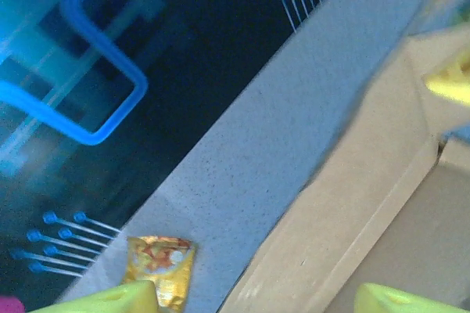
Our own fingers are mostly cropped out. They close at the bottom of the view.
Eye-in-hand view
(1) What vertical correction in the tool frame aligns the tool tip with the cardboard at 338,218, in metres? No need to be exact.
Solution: down by 0.06m
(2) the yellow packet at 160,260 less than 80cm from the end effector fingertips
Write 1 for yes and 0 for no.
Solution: 1
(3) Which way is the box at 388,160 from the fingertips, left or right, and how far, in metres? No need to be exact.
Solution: right by 0.11m
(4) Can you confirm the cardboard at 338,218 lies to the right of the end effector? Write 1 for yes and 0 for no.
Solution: 1
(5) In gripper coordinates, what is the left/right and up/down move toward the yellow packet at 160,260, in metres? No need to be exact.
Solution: left by 0.14m, down by 0.24m
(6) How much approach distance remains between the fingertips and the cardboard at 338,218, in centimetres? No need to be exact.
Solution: 14cm
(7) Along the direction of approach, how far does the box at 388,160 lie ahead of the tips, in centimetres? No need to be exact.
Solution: 16cm
